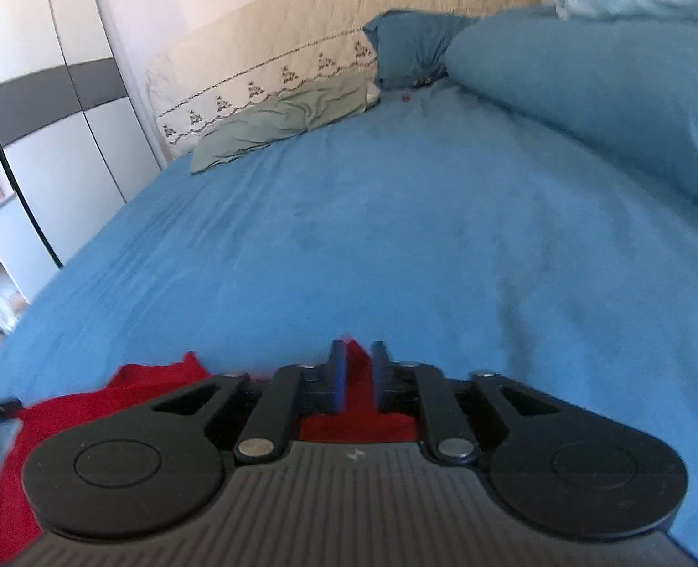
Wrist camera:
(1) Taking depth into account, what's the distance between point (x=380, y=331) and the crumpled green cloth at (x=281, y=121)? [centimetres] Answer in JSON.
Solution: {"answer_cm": 85.3}
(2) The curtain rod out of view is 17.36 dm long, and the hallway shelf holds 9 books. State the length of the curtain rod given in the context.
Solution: The curtain rod is 17.36 dm long.
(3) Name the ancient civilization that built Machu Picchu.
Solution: Machu Picchu was built by the Inca civilization.
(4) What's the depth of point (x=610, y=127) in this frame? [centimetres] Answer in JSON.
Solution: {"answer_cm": 25.0}
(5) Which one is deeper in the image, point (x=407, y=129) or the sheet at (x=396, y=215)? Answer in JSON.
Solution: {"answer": "point (x=407, y=129)"}
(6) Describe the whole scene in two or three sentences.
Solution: A black gripper is in front of a bed covered in blue fabric, with red cloth at and beside its fingers. At the far end are a pale green pillow-like item, a blue pillow and a cream cover with an embroidered pattern. A white cabinet with a grey band stands on the left.
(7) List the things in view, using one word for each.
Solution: Gripper, cloth, bed, pillow, cabinet
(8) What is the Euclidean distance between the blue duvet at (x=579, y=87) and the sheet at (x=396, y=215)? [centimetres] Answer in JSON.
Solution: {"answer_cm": 28.1}
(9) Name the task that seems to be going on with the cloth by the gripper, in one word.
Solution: Folding
